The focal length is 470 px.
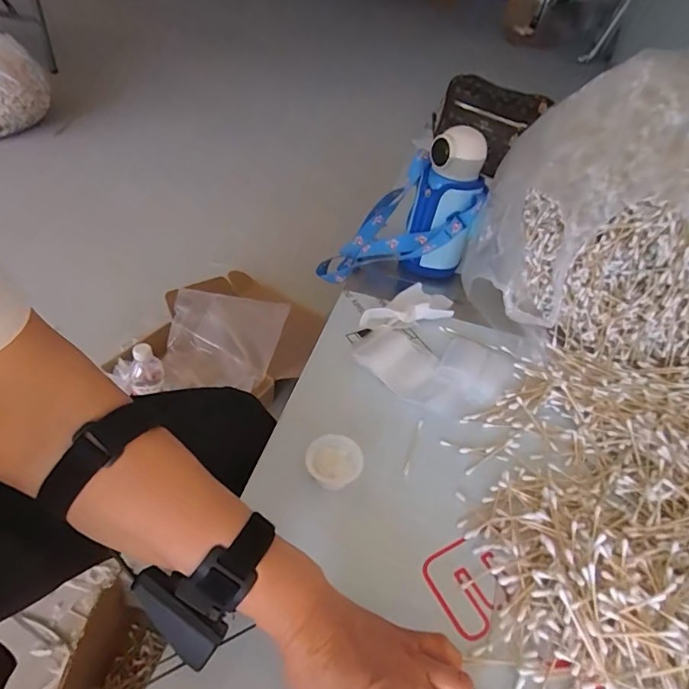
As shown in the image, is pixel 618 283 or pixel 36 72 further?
pixel 36 72

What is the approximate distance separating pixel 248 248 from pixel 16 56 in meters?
1.210

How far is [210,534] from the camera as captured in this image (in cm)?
29.5

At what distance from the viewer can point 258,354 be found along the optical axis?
103.0cm

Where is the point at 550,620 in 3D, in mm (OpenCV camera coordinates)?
(164, 220, 371)

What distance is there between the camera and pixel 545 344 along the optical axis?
0.619m

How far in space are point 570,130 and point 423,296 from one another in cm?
30.2

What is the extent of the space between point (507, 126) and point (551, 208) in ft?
1.415

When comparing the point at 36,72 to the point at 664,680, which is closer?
the point at 664,680

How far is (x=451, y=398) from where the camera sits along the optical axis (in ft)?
1.780

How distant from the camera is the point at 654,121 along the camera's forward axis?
22.47 inches

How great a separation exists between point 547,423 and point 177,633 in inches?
16.70

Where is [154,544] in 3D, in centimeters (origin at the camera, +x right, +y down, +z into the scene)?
(-11.8, 12.4, 28.8)

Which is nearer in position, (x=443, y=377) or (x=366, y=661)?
(x=366, y=661)

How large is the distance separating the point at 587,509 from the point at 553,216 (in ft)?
1.226

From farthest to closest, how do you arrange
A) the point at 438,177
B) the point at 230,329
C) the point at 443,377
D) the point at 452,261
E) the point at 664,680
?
the point at 230,329 → the point at 452,261 → the point at 438,177 → the point at 443,377 → the point at 664,680

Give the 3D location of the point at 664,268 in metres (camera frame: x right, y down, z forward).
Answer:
(0.381, -0.090, 0.555)

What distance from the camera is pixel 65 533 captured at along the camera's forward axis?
1.325 ft

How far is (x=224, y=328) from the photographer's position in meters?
1.079

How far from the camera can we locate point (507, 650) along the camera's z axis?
36.5cm

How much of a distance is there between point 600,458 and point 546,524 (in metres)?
0.137

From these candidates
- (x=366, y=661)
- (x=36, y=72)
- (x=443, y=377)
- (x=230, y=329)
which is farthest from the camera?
(x=36, y=72)

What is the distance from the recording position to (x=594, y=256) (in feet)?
1.907
